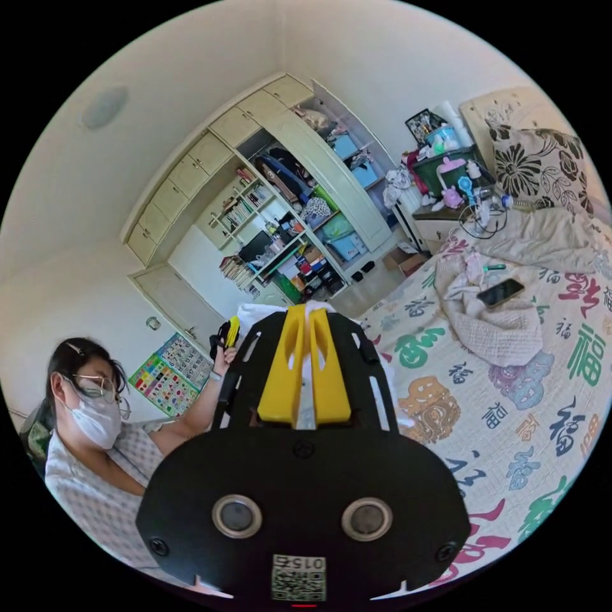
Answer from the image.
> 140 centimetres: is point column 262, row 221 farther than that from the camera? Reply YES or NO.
YES
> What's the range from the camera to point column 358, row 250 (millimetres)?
Around 2237 millimetres.
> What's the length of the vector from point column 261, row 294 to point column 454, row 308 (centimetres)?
They're about 216.7 centimetres apart.
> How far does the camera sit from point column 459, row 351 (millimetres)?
Its depth is about 384 millimetres.
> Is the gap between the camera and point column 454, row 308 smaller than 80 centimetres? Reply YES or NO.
YES
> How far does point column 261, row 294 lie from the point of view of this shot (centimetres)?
Around 234.1 centimetres.
